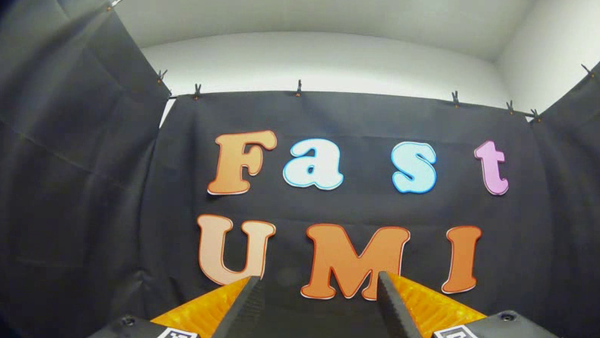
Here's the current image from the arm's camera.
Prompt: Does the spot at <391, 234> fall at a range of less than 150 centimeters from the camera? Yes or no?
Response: yes

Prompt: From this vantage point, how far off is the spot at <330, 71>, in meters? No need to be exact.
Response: roughly 2.32 meters

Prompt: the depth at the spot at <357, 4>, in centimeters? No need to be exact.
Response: roughly 198 centimeters

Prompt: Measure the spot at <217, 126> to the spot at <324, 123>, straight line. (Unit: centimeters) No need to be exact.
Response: roughly 51 centimeters

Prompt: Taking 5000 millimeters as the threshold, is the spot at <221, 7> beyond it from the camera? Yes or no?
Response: no

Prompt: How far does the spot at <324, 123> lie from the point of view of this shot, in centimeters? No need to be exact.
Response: roughly 102 centimeters

